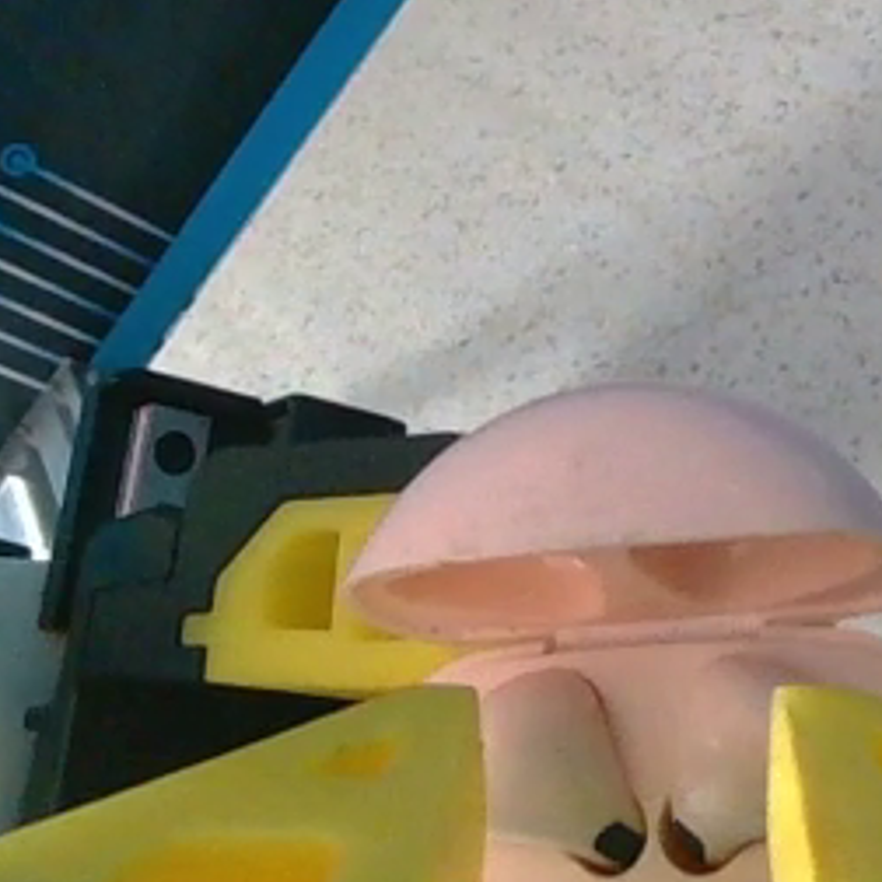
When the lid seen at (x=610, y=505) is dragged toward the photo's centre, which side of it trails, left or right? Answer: right
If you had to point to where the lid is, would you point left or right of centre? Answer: right
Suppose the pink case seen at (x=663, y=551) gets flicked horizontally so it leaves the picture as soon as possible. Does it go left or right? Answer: right
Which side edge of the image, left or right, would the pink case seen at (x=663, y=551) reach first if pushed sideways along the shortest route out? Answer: right
